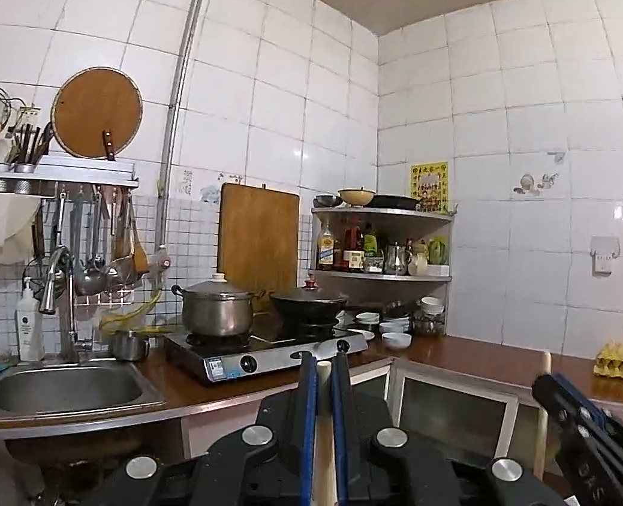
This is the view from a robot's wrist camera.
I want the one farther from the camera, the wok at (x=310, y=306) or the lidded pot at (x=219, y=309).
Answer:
The wok
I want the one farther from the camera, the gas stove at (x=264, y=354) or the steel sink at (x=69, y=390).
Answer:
The gas stove
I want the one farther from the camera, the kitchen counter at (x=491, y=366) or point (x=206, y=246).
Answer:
Point (x=206, y=246)
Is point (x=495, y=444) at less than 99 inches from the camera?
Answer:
Yes
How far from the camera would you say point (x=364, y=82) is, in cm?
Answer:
221.9 centimetres
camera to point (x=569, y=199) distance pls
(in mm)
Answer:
1440 millimetres
